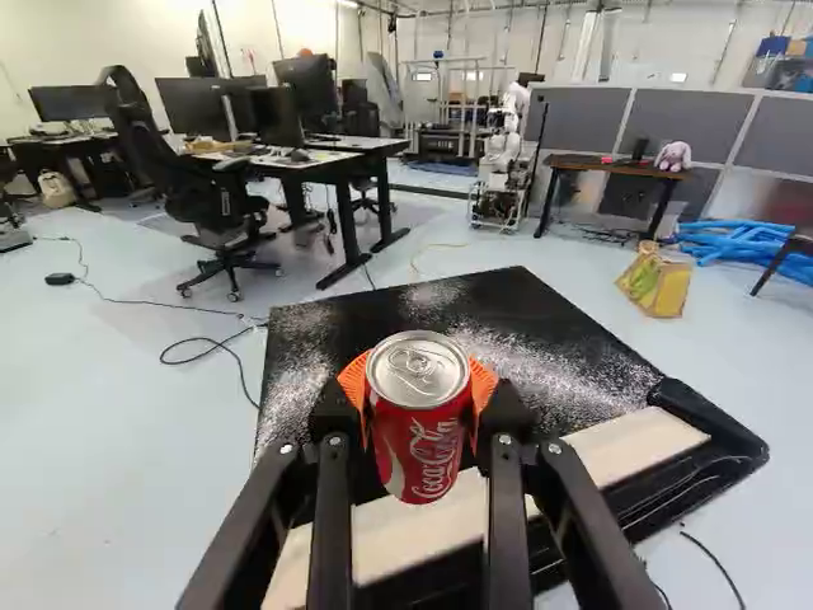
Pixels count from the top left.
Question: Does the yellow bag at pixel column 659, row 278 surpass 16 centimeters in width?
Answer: yes

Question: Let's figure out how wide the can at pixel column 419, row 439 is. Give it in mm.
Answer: 44 millimeters

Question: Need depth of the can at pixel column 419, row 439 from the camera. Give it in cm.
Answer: 16 centimeters

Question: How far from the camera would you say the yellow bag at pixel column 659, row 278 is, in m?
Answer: 1.80 meters

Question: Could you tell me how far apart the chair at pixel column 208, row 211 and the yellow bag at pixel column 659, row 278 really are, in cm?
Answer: 264 centimeters

